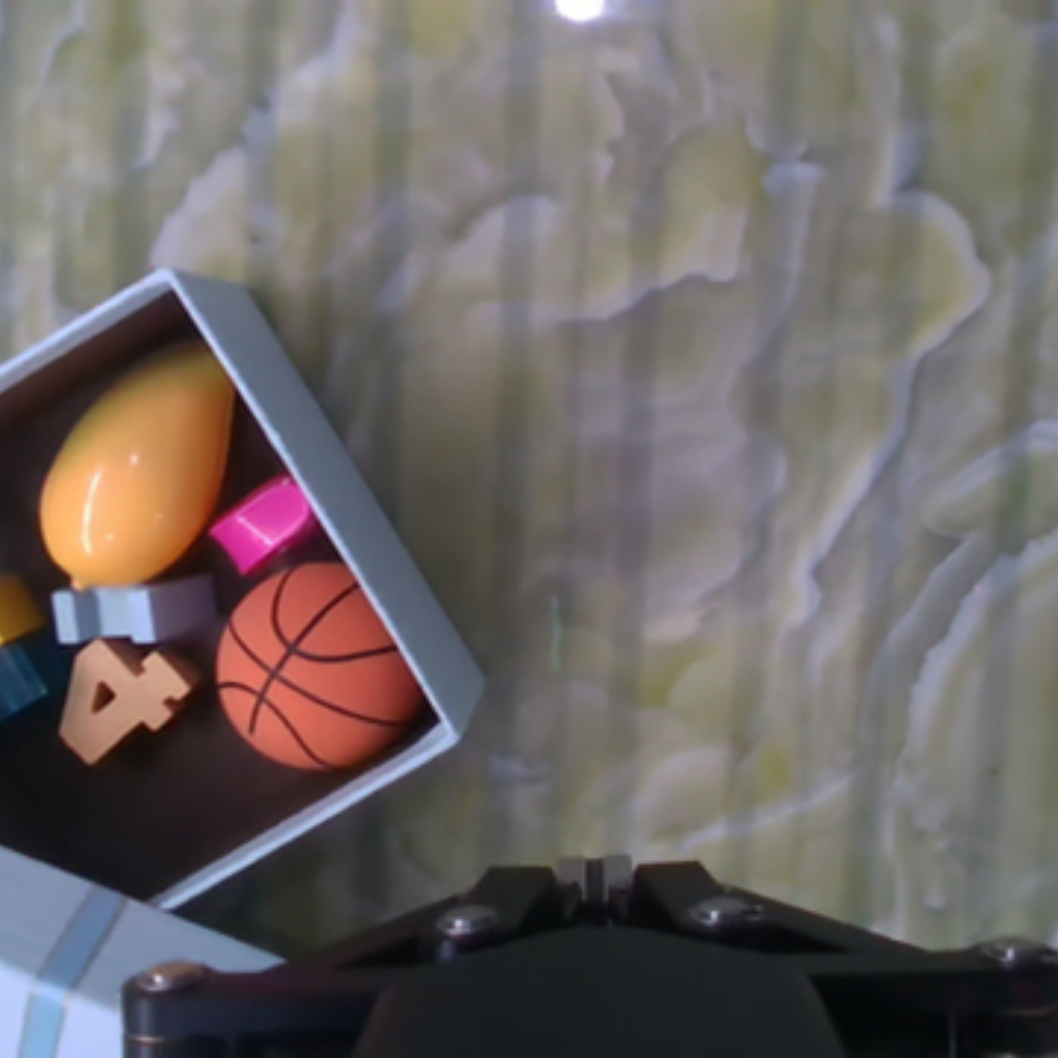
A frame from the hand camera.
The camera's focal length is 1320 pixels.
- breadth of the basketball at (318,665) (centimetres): 5
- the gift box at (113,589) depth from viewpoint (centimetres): 40
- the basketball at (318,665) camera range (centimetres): 36
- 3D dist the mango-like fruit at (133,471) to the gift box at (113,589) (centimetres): 4
